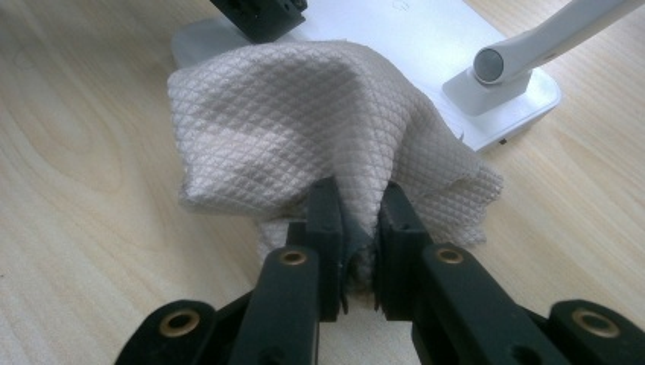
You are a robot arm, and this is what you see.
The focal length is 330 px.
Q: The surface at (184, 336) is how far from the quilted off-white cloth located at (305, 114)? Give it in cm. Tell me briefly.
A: roughly 5.5 centimeters
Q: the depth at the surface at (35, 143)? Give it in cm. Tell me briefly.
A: Around 12.9 centimeters.
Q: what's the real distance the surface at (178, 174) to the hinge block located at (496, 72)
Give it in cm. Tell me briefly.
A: About 13.5 centimeters, straight-line.
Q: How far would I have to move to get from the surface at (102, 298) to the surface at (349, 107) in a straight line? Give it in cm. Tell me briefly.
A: ~10.3 centimeters
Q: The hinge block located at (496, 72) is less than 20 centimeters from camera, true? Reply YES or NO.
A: YES.
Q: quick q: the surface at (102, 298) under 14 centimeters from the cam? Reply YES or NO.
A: YES.
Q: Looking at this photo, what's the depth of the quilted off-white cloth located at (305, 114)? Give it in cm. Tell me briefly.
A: Somewhere near 8.3 centimeters.
